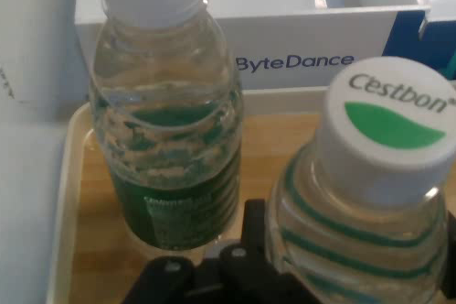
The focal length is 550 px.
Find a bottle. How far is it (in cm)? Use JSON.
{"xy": [165, 97], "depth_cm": 18.2}
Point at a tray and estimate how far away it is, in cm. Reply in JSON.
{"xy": [97, 266], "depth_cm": 29.9}
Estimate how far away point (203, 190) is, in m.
0.23
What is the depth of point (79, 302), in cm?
28.8
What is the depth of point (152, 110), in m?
0.19
